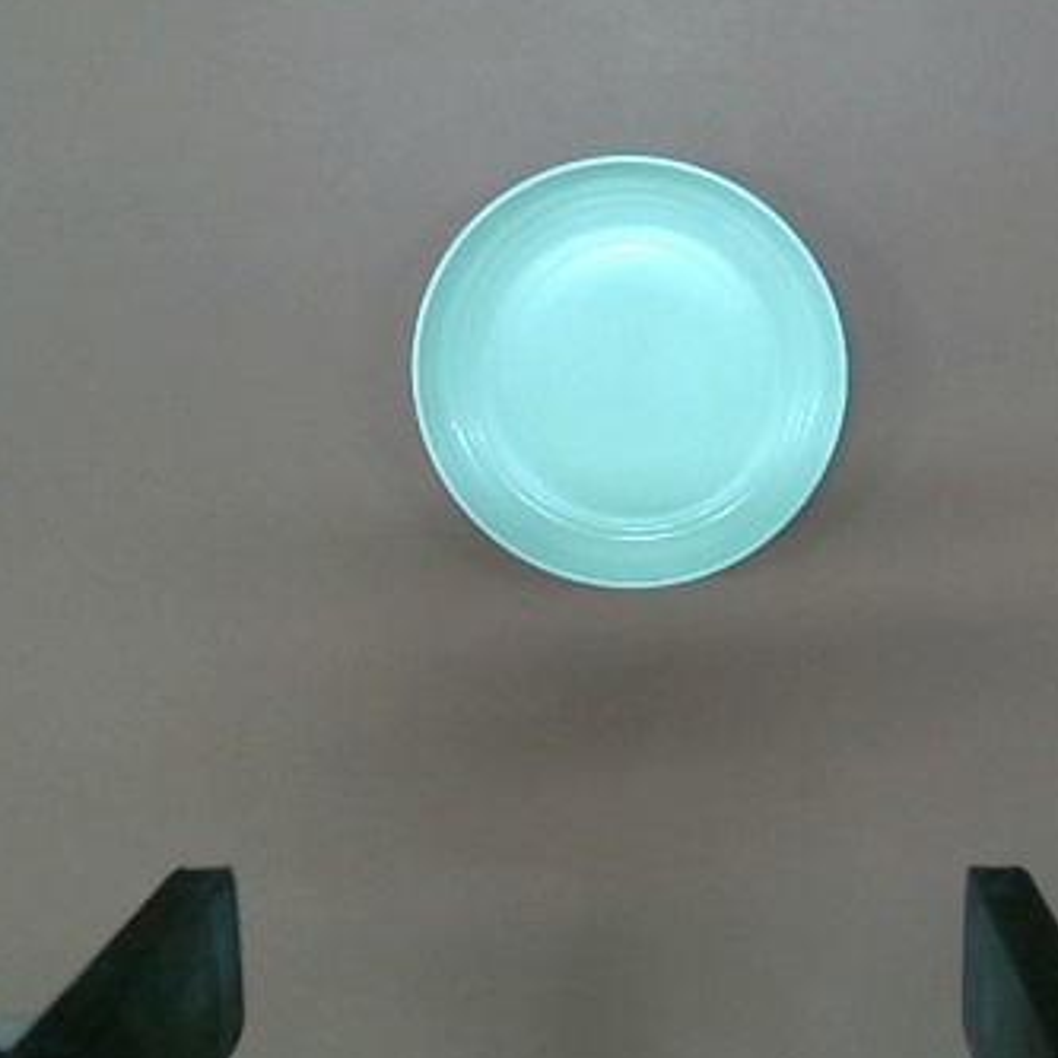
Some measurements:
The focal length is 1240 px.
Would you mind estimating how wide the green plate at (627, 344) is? ~8 inches
